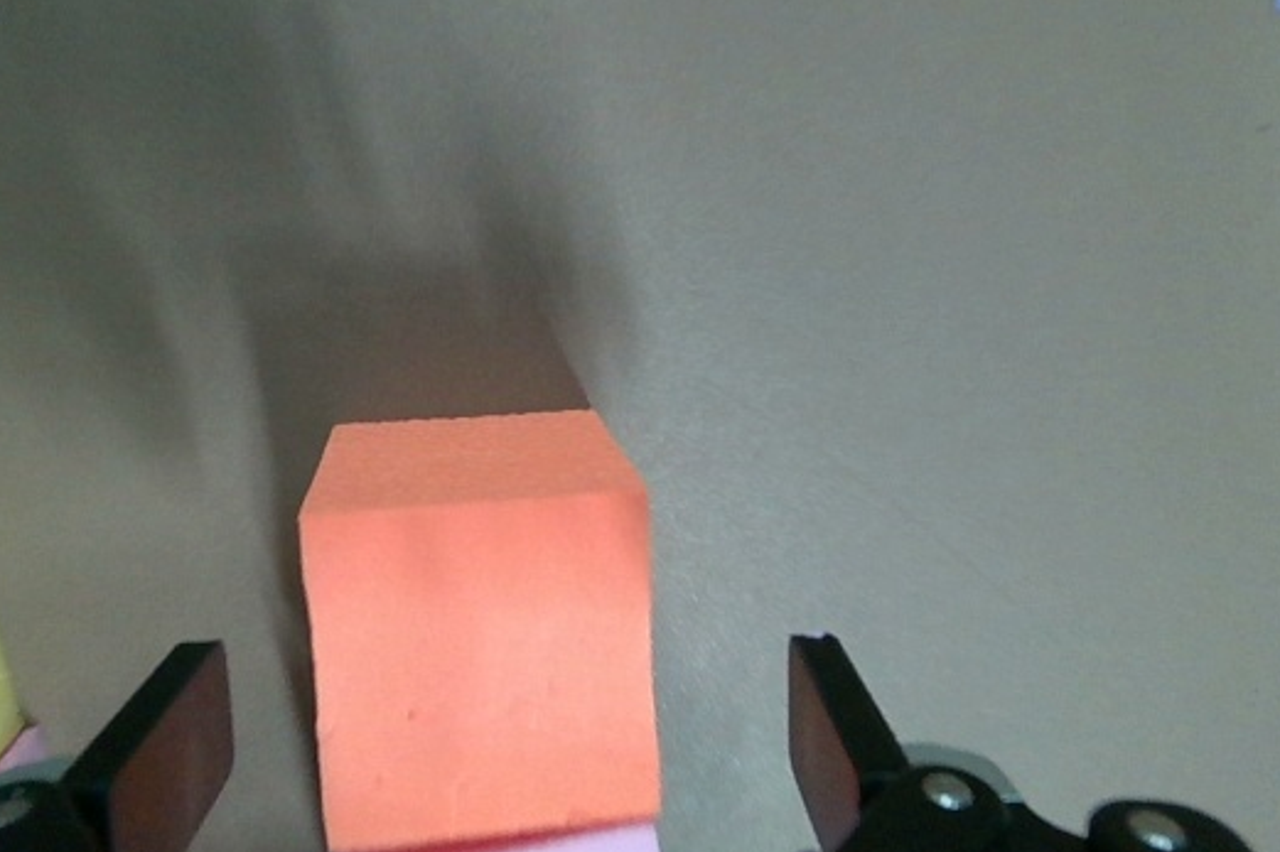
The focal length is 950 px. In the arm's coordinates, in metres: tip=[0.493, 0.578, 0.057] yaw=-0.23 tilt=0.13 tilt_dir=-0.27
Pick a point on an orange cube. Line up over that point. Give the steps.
Orange cube: pixel (477, 546)
Where the gripper would land: (510, 649)
Error right in the picture ≈ -0.005 m
Error up in the picture ≈ 0.022 m
Picture right, in the arm's axes = (cos(yaw), sin(yaw)) = (cos(-0.23), sin(-0.23)) = (0.974, -0.228)
Picture up, in the arm's axes = (-sin(yaw), cos(yaw)) = (0.228, 0.974)
Move = error right · picture right + error up · picture up = -0.005 · (0.974, -0.228) + 0.022 · (0.228, 0.974) = (0.000, 0.023) m
Target = tip + move = (0.493, 0.578) + (0.000, 0.023) = (0.493, 0.601) m
Length of the move = √(0.000² + 0.023²) = 0.023 m
Lined up before the move (within 0.02 m)? 0.023 ≥ 0.02, so no
